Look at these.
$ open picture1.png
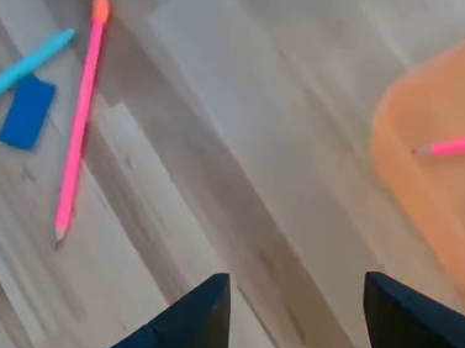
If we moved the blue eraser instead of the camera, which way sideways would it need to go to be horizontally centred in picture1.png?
right
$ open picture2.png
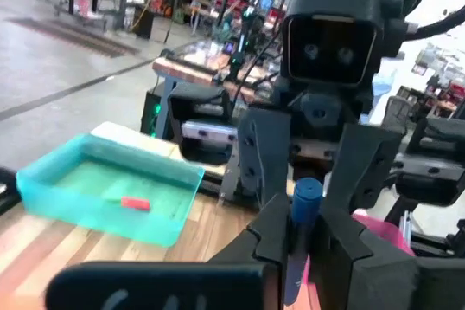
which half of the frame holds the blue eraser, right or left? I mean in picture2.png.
right
